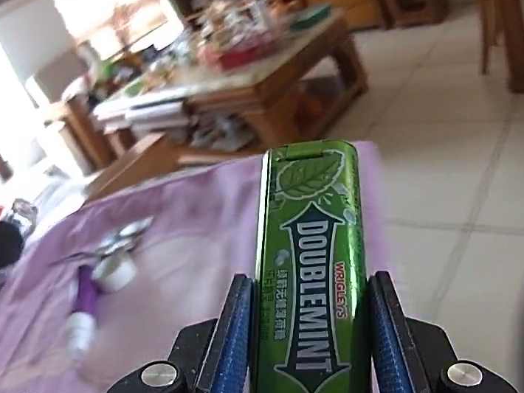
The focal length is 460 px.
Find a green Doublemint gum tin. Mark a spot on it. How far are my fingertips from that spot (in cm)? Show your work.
Where the fingertips would meet: at (307, 307), depth ≈ 12.9 cm
Green Doublemint gum tin: at (311, 279), depth ≈ 11.8 cm
Ahead = object depth − fingertip depth = 11.8 − 12.9 = -1.1 cm
Right of the fingertips ≈ 0.1 cm
Down from the fingertips ≈ -1.1 cm
Distance = √(ahead² + right² + down²) = √((-1.1)² + 0.1² + (-1.1)²) = 1.6 cm
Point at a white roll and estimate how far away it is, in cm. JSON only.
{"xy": [117, 271], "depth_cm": 38.5}
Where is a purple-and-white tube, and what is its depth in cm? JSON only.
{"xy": [84, 308], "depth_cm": 36.5}
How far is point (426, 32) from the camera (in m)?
2.84
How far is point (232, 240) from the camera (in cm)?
36.9
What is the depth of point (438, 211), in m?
1.41
